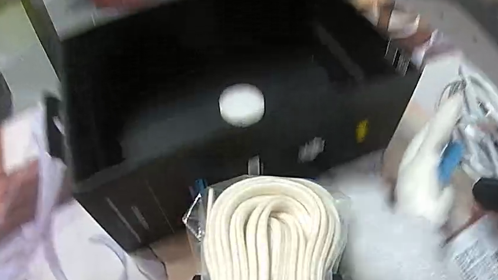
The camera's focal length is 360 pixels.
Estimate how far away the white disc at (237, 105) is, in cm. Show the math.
Physical span ≈ 3.1 cm
Edge pixels: (218, 105), (264, 105)
Span in the image = 264 - 218 = 46 px
Depth = focal length × physical span / span in the image = 360 × 3.1 / 46 = 24.3 cm
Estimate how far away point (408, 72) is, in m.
0.165
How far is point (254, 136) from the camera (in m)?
0.152
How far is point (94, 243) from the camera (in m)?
0.194
